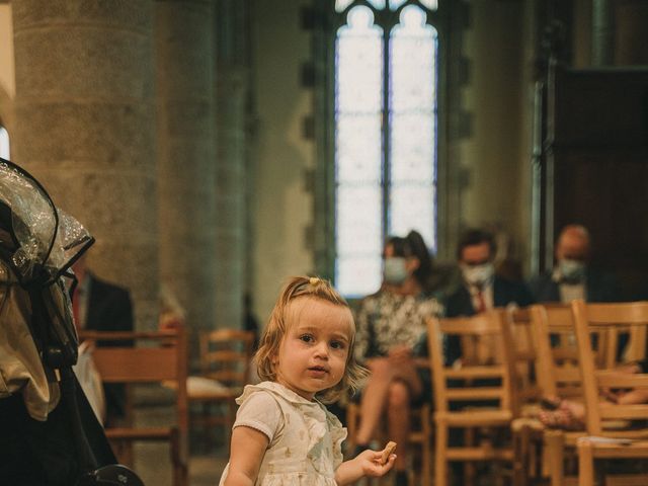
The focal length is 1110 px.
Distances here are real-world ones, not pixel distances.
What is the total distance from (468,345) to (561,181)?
351 centimetres

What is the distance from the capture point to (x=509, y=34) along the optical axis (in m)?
17.2

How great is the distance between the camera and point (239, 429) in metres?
2.51

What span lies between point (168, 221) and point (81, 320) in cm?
519

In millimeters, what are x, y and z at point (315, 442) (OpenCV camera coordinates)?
(-20, 466, 2586)

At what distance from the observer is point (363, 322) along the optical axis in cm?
634

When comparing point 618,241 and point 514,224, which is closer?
point 618,241

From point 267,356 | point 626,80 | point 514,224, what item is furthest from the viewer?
point 514,224

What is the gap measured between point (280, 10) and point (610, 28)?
701cm

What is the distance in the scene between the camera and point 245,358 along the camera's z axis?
9109 millimetres

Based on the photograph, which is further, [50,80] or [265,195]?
[265,195]

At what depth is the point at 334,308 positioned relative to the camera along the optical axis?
2.56m

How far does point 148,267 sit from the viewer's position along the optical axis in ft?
20.3

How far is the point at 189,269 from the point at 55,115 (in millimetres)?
5402

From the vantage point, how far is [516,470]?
5121 millimetres

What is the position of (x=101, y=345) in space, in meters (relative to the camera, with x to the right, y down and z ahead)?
(-1.24, 0.57, 6.18)

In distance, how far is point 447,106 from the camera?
56.7 ft

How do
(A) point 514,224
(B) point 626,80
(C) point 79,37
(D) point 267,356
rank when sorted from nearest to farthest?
(D) point 267,356 < (C) point 79,37 < (B) point 626,80 < (A) point 514,224

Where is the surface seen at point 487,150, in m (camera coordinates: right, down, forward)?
(2.51, -1.42, 17.06)

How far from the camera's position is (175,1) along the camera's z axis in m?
10.1

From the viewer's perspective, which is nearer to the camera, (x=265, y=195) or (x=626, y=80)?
(x=626, y=80)

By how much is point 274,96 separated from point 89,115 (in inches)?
466

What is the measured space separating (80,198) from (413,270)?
6.32 ft
